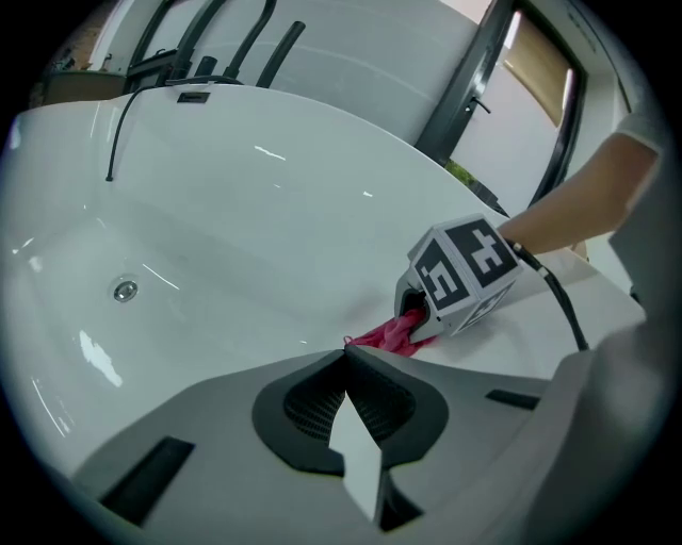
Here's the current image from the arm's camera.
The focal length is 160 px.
**Question:** What depth would a depth sensor at the camera report for the cloth at <386, 333>?
**Answer:** 22.9 centimetres

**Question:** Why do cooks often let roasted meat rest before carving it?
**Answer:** Resting helps the meat keep more of its juices when it is cut.

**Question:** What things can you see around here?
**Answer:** I can see a white bathtub with a drain, dark tap fittings, a pinkish-red cloth, a cube with black and white markers, a person's arm and a dark-framed door.

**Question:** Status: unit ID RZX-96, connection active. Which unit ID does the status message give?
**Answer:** The unit ID is RZX-96.

**Question:** How far apart are pixel <378, 212> and pixel <343, 134> in real space, point to point?
**Answer:** 14.0 centimetres

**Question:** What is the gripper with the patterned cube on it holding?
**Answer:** A pinkish-red cloth

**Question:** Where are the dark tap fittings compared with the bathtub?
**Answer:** At the tub's far edge

**Question:** How far away from the viewer does pixel <325, 136> sit?
**Answer:** 20.9 centimetres

